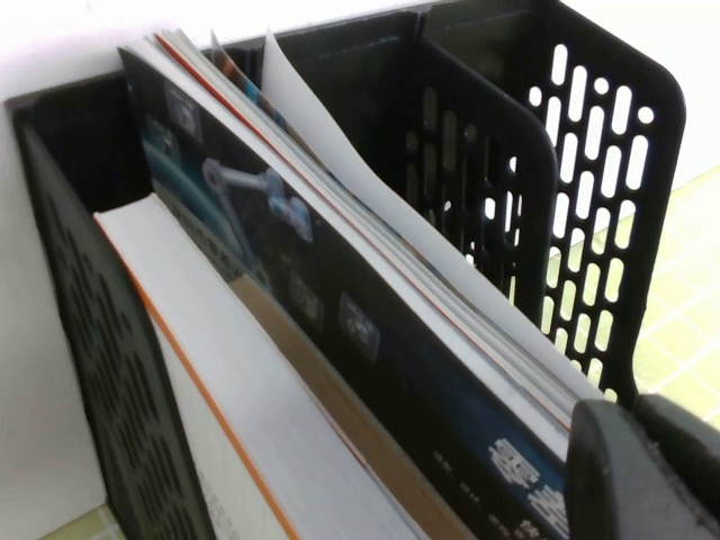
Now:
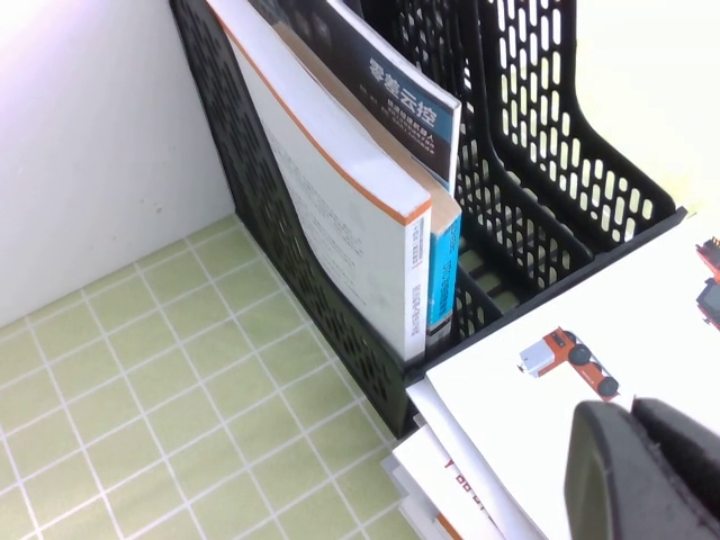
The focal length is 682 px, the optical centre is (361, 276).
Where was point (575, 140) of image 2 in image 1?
hidden
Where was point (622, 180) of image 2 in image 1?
hidden
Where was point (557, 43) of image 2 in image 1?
[611, 300]
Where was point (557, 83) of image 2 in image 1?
[602, 350]
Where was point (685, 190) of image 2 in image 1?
hidden
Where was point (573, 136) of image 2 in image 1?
hidden
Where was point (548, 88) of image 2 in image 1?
[585, 352]
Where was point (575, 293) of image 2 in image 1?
out of view
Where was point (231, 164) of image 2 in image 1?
[109, 453]
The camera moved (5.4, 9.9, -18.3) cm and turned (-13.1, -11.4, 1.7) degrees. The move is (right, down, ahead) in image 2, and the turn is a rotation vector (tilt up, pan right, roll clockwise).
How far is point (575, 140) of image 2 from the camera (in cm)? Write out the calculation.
Match in image 1: hidden, so can't triangulate
Estimated depth ≈ 56.1 cm
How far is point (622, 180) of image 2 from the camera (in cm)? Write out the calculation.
Match in image 1: hidden, so can't triangulate
Estimated depth ≈ 55.0 cm
